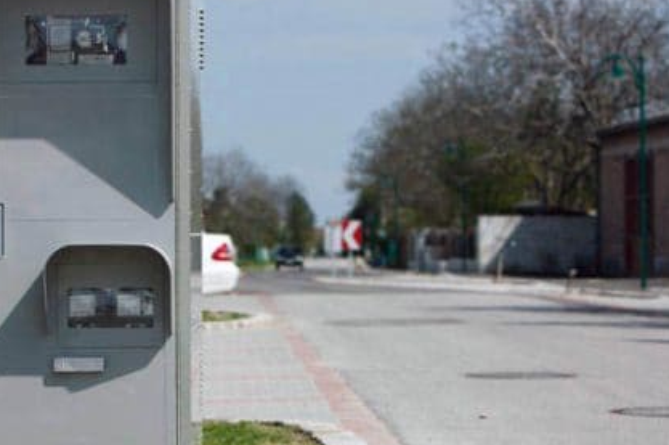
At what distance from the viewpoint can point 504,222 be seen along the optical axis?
77859 millimetres

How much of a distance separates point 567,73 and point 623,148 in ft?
14.8

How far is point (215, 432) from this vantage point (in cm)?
1178

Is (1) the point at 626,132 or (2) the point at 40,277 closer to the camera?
(2) the point at 40,277

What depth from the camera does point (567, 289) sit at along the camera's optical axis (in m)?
47.6

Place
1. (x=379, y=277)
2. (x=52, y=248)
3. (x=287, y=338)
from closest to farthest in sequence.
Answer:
(x=52, y=248) → (x=287, y=338) → (x=379, y=277)

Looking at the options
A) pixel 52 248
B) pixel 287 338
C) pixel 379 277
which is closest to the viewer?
pixel 52 248

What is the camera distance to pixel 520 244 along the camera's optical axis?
256 ft

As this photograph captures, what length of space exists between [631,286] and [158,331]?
44.2m

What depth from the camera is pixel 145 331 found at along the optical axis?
7440 mm

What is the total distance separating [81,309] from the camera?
24.4 ft

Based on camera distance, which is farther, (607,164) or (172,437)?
(607,164)

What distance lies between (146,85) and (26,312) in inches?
44.9

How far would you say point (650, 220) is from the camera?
70455 millimetres

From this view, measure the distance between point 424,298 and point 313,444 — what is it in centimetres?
2889

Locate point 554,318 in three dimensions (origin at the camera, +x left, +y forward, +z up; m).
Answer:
(-3.91, 29.59, -1.71)

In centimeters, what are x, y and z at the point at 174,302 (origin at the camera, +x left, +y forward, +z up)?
(71, 740, -36)

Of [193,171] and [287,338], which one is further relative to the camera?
[287,338]

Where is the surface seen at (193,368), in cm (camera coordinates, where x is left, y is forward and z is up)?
(65, 761, -67)

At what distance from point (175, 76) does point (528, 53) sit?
2535 inches

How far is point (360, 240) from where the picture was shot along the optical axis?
196ft

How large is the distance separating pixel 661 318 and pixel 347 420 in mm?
18299

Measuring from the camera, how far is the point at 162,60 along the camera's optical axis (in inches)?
294
